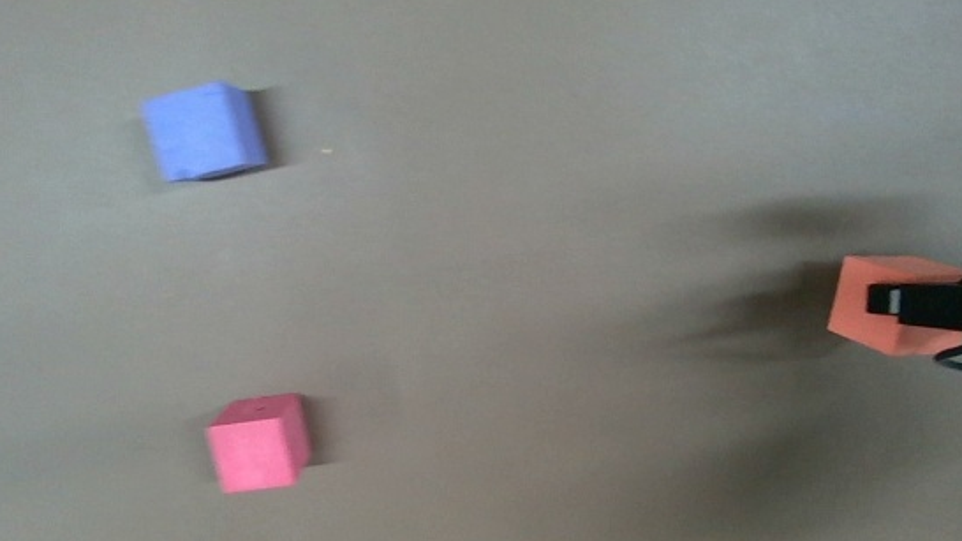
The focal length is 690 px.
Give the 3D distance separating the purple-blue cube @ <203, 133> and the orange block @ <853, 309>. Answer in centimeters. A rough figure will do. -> approximately 49 cm
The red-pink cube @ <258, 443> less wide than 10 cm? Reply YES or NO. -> YES
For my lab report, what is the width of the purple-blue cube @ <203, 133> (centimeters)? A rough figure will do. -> approximately 8 cm
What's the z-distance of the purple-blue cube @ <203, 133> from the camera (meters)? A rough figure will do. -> approximately 0.49 m
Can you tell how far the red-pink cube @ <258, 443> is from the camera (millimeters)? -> approximately 544 mm
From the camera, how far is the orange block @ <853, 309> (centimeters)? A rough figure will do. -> approximately 50 cm
